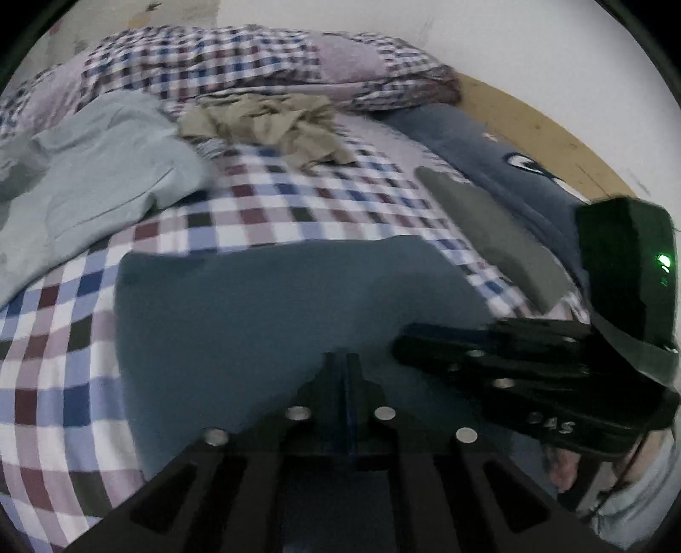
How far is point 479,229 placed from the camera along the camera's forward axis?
1.213 ft

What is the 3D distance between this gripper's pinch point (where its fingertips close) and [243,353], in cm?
4.8

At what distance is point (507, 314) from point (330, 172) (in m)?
0.303

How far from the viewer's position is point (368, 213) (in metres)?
0.310

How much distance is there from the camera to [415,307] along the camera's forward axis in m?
0.185

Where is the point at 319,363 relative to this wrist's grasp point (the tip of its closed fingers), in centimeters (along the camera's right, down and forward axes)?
(-0.8, 0.1, 0.7)

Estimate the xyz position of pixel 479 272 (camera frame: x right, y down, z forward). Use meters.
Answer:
(0.190, -0.030, 0.309)

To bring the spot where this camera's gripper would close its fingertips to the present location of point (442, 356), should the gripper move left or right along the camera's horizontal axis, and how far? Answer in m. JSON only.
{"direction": "right", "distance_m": 0.056}

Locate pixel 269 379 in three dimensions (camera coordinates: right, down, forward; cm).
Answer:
(-3.3, 4.2, 12.3)

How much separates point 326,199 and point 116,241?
0.231m

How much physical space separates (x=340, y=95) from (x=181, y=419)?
86.4 cm

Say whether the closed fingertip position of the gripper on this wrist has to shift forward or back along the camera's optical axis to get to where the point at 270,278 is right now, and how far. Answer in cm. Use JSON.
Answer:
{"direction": "forward", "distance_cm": 3.6}

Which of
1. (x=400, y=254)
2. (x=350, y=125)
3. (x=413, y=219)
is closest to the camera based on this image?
(x=400, y=254)

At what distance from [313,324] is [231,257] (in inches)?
2.86

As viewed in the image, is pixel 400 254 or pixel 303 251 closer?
pixel 303 251

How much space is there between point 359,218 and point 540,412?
0.267 m

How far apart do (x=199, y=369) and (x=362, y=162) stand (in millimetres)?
424

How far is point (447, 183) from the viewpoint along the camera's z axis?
17.12 inches

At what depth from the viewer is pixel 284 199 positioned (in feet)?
0.865

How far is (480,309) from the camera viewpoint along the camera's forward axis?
8.24 inches

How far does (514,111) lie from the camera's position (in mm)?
664

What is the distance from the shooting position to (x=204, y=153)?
238 millimetres

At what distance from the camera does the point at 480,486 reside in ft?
0.144

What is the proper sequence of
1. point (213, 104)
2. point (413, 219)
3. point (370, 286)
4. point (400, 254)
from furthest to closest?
point (213, 104), point (413, 219), point (400, 254), point (370, 286)

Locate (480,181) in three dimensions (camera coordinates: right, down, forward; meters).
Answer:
(0.415, -0.326, 0.616)

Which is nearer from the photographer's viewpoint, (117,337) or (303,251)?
(117,337)

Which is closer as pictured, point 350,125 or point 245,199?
point 245,199
